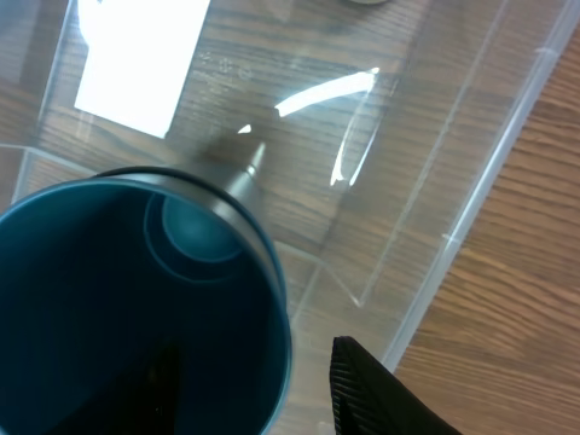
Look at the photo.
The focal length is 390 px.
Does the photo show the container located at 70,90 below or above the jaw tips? above
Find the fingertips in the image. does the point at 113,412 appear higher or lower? lower
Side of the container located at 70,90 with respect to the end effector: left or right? left
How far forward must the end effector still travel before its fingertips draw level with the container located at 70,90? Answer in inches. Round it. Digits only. 9
